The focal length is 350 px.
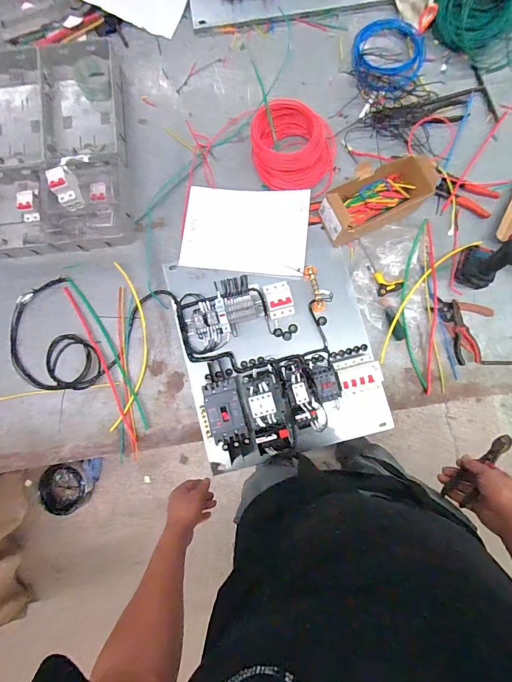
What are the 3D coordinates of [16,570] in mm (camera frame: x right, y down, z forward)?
(-879, 842, 1299)

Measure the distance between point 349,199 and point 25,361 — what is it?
33.02 inches

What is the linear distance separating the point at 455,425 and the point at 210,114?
1331 mm

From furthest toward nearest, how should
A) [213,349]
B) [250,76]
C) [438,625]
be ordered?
[250,76] → [213,349] → [438,625]

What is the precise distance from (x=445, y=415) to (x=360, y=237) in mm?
891

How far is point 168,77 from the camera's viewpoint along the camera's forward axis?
91.2 centimetres

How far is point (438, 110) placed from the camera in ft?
2.845

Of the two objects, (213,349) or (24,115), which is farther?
(24,115)

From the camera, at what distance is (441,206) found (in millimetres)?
842

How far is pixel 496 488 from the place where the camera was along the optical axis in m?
0.542

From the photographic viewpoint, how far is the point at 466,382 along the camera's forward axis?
80.4 centimetres

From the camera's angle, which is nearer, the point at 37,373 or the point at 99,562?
the point at 37,373

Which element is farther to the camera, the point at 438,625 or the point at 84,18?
the point at 84,18

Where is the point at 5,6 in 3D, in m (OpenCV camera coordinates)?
(-0.663, -0.888, 0.939)

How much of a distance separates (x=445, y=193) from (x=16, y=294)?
104.0 centimetres

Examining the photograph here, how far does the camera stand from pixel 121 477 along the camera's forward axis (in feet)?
4.588

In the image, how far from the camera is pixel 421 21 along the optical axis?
887mm

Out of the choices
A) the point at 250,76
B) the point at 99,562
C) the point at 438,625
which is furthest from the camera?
the point at 99,562

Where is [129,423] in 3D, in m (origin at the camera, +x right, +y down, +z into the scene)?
(-0.291, 0.190, 0.812)

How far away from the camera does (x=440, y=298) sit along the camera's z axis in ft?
2.699

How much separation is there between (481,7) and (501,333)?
77.2cm

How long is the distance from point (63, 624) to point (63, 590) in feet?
0.347

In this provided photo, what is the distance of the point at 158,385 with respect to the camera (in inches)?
32.52
